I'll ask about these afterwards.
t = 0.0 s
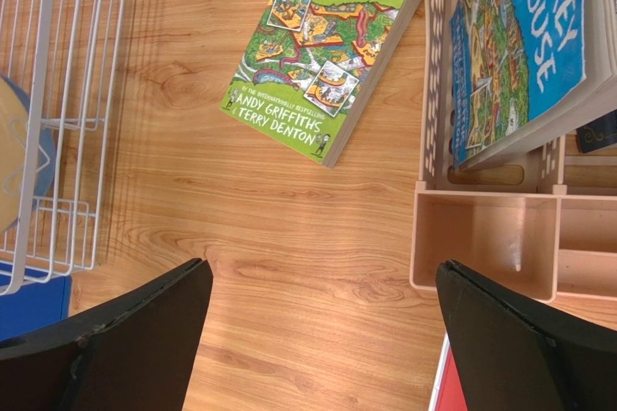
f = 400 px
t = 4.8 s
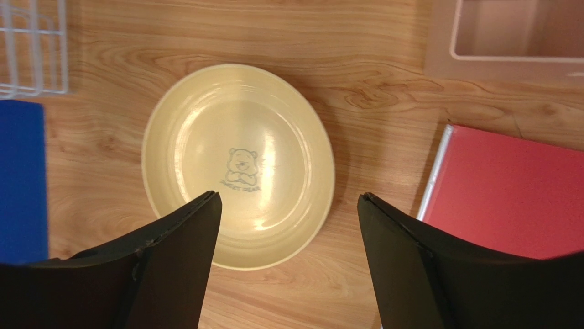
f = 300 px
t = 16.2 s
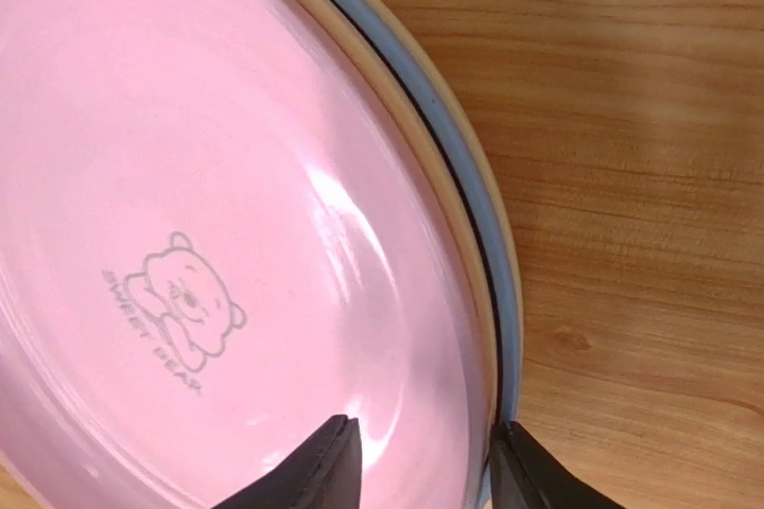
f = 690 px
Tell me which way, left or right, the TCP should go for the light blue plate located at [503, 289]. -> right
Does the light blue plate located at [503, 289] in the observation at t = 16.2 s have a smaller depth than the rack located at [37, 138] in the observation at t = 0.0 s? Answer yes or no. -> Yes.
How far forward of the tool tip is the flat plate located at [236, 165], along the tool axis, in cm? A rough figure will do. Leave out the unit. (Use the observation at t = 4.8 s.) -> 11
